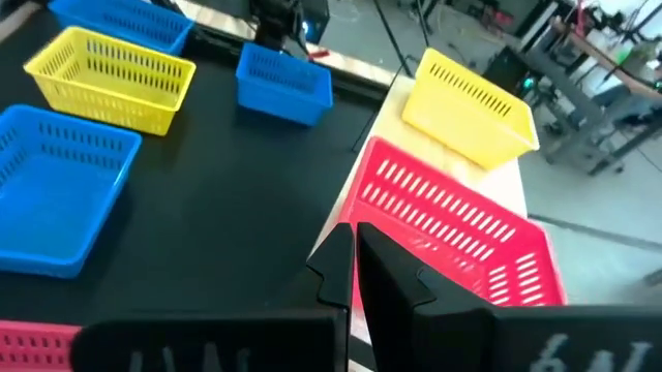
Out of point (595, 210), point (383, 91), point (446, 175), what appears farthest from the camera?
point (595, 210)

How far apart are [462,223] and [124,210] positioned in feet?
1.106

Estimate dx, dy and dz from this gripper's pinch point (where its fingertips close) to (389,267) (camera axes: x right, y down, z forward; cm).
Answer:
(0.3, -0.1, -3.5)

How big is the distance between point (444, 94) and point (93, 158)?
38.4 centimetres

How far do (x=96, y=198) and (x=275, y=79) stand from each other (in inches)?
14.86

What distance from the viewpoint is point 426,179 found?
0.840 ft

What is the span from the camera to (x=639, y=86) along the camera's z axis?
101.91 inches

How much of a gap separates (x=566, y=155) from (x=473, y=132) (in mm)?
3375

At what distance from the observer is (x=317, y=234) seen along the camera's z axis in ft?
1.428

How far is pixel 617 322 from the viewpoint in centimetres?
3.4

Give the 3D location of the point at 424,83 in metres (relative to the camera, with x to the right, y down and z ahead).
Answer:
(0.103, -0.110, 0.360)

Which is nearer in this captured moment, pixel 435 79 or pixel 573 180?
pixel 435 79

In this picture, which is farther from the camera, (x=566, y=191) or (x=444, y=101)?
(x=566, y=191)

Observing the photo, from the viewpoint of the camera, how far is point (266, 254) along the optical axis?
0.389 metres

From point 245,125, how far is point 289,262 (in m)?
0.237

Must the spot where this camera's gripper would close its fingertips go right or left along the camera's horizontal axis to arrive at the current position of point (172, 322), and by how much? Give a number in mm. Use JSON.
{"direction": "left", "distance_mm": 26}

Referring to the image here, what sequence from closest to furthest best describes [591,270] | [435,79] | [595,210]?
[435,79], [591,270], [595,210]

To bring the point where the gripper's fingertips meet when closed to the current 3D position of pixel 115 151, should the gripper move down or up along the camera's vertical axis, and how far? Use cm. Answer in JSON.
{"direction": "up", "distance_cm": 5.5}

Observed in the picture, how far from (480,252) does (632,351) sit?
0.262 m

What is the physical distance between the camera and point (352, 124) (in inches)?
24.86

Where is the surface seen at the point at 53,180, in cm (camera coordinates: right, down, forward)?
(-28.4, -0.6, 34.4)

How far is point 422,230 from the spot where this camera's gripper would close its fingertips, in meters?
0.185

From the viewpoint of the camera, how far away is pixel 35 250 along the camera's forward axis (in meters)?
0.298

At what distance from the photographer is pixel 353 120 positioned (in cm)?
64.4

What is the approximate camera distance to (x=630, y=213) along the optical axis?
113.73 inches

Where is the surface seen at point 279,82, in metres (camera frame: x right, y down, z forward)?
(-0.091, -0.194, 0.630)
